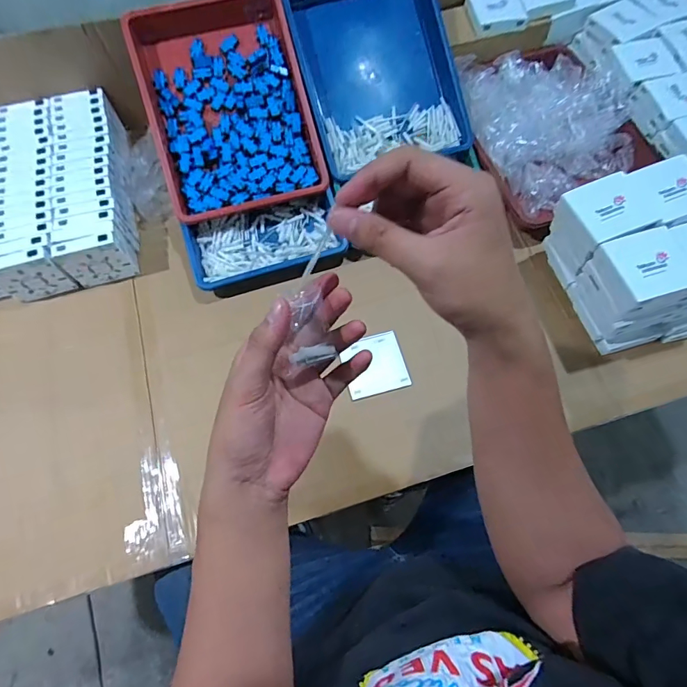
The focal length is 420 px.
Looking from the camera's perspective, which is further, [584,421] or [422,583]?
[584,421]

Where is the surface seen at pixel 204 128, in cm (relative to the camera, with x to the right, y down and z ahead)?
(-21.1, -32.6, 64.2)

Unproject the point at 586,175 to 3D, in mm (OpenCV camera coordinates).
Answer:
(399, -276, 693)

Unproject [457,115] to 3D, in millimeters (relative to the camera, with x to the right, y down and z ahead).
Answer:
(181, -360, 667)

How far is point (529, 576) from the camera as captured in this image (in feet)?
1.14

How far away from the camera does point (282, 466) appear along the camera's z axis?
299 millimetres

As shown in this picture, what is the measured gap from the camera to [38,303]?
0.66 m

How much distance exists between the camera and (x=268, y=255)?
2.148ft

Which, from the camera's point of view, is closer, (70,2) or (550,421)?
(550,421)

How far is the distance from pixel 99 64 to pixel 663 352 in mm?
1559

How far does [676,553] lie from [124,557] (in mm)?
1580

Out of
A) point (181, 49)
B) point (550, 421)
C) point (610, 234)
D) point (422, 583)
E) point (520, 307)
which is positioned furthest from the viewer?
point (181, 49)

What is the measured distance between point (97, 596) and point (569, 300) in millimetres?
1346

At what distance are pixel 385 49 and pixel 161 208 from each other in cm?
44.8

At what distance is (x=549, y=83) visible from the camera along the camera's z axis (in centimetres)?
69.8

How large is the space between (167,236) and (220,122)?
0.642 ft

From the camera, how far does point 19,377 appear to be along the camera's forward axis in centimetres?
60.9

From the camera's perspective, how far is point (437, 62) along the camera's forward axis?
676 mm

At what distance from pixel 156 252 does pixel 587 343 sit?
26.54 inches

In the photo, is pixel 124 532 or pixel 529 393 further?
pixel 124 532

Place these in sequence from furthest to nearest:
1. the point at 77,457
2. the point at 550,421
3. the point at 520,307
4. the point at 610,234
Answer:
the point at 77,457, the point at 610,234, the point at 550,421, the point at 520,307

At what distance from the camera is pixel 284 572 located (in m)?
0.32

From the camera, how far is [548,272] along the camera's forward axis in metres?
0.64
